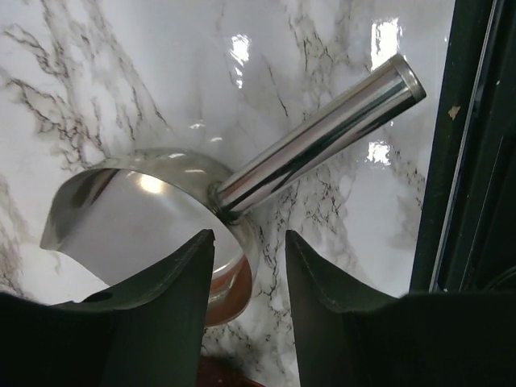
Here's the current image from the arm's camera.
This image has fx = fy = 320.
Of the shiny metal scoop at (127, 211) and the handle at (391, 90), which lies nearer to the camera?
handle
